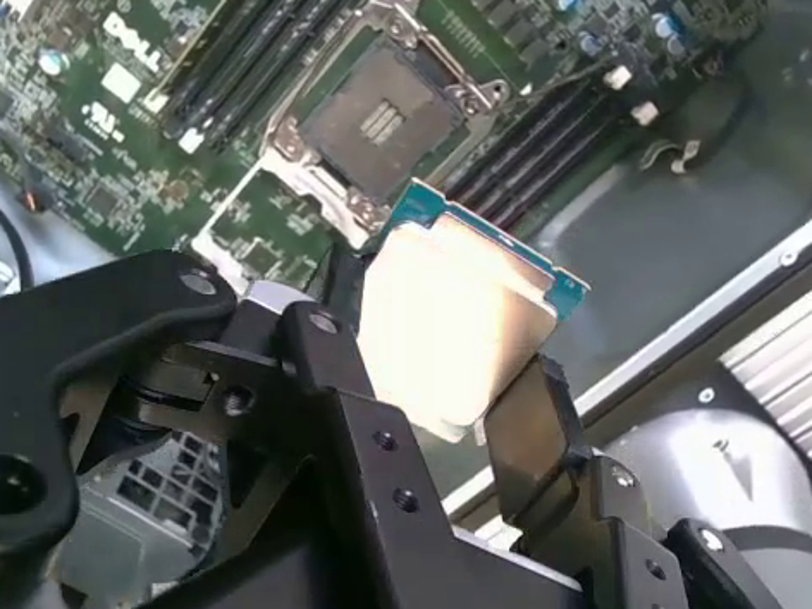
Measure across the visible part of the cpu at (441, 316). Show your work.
Physical size ≈ 4.0 cm
Edges: (366, 270), (521, 366)
Size in pixels = √((521 − 366)² + (366 − 270)²) = 182 px
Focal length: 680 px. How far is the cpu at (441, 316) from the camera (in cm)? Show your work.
Distance = focal length × physical size ÷ size in pixels = 680 × 4.0 ÷ 182 = 14.9 cm
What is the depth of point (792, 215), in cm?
20.0
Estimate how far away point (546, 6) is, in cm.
28.8
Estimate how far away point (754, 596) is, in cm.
10.4
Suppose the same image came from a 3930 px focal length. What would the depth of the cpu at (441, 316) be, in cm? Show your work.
Distance = focal length × physical size ÷ size in pixels = 3930 × 4.0 ÷ 182 = 86.4 cm
